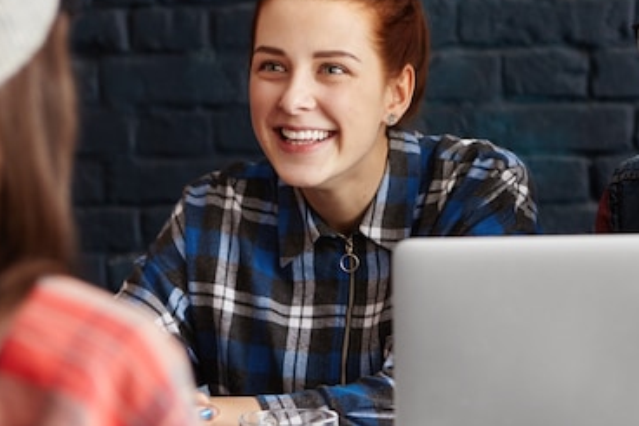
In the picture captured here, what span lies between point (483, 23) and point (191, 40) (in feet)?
1.81

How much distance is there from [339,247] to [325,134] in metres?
0.17

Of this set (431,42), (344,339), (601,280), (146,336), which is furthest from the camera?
(431,42)

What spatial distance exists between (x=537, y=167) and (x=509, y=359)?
4.67ft

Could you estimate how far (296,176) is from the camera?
6.73ft

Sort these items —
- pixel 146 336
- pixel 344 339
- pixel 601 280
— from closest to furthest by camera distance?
pixel 146 336, pixel 601 280, pixel 344 339

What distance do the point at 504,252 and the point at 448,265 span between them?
0.15 feet

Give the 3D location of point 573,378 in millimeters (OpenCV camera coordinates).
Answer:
(214, 139, 1149)

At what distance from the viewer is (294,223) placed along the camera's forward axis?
2.11 m

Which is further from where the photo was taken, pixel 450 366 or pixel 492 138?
pixel 492 138

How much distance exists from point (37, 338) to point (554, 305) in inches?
22.0

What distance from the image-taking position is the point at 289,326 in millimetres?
2060

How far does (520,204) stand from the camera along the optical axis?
80.9 inches

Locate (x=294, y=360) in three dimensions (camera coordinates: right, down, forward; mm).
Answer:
(-37, 219, 2054)

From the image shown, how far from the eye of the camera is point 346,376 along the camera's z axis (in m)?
2.03

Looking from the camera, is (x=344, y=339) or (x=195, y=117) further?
(x=195, y=117)

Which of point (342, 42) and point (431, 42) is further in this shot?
point (431, 42)

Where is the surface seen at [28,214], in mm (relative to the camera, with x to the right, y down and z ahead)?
(-156, 1, 753)

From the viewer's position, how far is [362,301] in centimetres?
205

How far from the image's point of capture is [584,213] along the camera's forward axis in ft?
8.32

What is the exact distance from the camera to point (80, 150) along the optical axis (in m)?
2.69

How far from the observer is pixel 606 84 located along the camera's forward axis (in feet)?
8.16

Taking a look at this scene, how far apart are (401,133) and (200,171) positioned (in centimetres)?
58
